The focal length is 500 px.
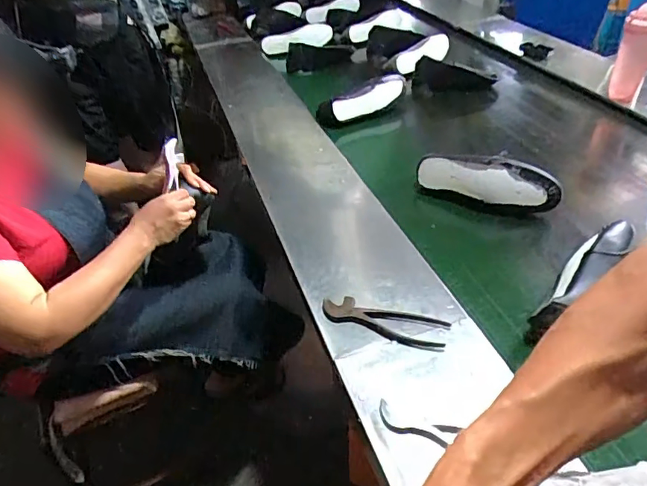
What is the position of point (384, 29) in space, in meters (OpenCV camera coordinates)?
(0.220, -0.773, 1.820)

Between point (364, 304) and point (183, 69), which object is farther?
point (183, 69)

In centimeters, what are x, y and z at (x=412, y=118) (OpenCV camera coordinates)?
(26.6, -37.0, 150.0)

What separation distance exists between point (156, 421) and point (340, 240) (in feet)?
2.264

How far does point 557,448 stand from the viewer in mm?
325

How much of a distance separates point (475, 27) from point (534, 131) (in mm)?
964

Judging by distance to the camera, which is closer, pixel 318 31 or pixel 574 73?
pixel 574 73

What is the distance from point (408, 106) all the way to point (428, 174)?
19.82 inches

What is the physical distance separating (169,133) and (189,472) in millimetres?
1406

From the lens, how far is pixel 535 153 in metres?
1.407

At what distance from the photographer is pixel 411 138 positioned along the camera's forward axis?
1535mm

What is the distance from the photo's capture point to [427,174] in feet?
3.539

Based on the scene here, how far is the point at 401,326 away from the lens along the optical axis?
76.9 centimetres

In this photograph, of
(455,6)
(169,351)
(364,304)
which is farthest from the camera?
(455,6)

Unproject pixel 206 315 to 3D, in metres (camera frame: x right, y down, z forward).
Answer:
(-0.248, 0.155, 1.071)

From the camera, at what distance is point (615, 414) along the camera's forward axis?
0.332 meters

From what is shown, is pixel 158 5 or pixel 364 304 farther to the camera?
pixel 158 5

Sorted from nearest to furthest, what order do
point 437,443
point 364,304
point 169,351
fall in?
point 437,443 < point 364,304 < point 169,351

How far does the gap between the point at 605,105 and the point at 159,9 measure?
1.843 meters

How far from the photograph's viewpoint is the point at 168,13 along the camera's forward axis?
90.24 inches

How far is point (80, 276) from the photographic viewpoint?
85.6 cm

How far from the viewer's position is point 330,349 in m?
0.756

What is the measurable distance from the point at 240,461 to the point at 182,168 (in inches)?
32.11
